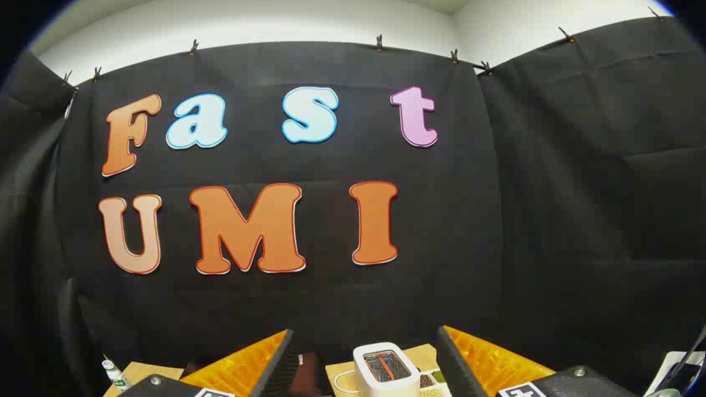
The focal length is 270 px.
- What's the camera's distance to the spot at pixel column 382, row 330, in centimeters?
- It's about 82.5 centimeters away.
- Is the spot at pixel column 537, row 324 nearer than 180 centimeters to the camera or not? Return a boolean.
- true
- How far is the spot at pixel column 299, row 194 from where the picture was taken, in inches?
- Roughly 32.8 inches from the viewpoint.
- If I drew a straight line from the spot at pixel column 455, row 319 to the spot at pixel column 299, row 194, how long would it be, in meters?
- Best guess: 0.772 meters.
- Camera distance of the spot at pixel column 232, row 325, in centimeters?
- Around 72.6 centimeters.
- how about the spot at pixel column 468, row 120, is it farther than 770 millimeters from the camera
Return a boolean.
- true
